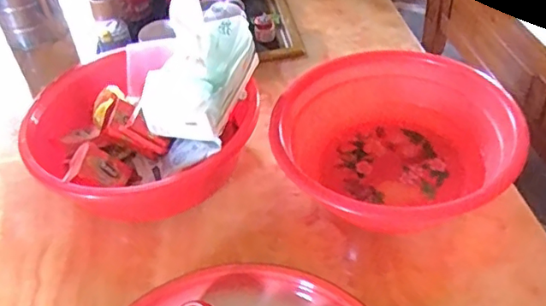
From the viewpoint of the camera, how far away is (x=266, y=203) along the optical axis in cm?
75.4

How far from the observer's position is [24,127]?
750mm

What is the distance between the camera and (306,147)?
2.557ft

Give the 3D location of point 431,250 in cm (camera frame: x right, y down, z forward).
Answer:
(18.9, 11.6, 68.1)

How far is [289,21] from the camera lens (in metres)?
1.092

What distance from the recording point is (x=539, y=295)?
2.077ft

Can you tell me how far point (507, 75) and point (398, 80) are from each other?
2.837ft

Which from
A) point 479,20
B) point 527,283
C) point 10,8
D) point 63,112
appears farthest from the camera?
point 479,20

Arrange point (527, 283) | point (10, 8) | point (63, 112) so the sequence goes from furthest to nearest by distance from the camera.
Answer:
point (10, 8) > point (63, 112) > point (527, 283)

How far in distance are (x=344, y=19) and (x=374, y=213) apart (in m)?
0.537

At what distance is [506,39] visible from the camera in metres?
1.488

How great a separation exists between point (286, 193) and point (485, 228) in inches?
9.99

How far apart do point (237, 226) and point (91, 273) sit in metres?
0.185

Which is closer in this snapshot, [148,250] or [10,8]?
[148,250]

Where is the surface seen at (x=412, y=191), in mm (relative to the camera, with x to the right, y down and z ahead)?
(179, 50, 738)

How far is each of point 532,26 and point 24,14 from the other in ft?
3.691

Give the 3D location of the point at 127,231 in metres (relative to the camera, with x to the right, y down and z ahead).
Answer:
(-0.186, 0.100, 0.731)

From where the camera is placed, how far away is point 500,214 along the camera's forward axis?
71.4 centimetres

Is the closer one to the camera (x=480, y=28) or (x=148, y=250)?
(x=148, y=250)

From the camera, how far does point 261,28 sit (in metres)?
1.036

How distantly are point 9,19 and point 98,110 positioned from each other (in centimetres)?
39.5

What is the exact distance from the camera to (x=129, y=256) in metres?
0.702
